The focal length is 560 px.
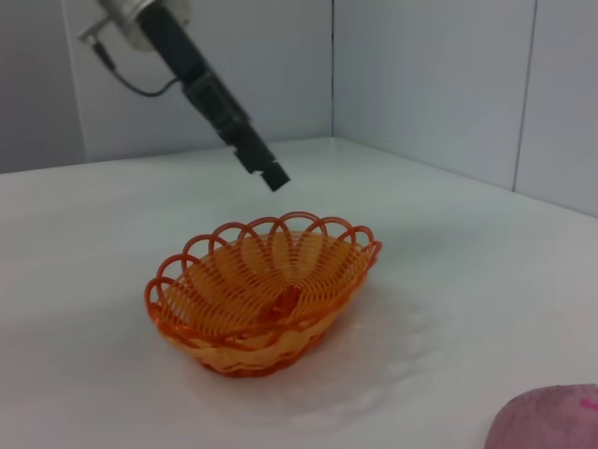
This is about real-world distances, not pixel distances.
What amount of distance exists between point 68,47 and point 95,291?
0.49m

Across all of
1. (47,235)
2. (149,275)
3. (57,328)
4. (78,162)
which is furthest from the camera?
(78,162)

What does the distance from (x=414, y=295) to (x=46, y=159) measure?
643mm

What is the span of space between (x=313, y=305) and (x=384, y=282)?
3.49 inches

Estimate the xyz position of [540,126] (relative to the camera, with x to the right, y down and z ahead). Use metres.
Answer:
(0.245, -0.104, 0.595)

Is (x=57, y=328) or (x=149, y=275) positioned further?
(x=149, y=275)

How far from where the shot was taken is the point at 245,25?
858 millimetres

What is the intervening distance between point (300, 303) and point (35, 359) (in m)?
0.16

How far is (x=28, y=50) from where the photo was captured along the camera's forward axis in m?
0.78

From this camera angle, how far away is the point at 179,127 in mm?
865

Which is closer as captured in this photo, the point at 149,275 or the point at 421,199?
the point at 149,275

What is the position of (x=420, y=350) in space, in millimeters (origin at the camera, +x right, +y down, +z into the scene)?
(69, 74, 340)

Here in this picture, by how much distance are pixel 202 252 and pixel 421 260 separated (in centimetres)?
18.6

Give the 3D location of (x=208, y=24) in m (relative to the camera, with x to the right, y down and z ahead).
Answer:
(-0.141, -0.296, 0.836)

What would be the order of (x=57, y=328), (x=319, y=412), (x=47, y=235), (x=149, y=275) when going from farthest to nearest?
(x=47, y=235), (x=149, y=275), (x=57, y=328), (x=319, y=412)

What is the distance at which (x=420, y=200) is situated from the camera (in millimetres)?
621

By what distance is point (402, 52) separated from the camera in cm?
77.3

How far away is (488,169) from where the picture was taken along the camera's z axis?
2.207 ft

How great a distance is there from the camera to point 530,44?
587mm

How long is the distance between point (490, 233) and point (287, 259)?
0.23 m

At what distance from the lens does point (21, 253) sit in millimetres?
496

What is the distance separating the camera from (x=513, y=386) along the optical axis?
0.31 meters

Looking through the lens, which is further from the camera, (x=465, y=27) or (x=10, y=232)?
(x=465, y=27)
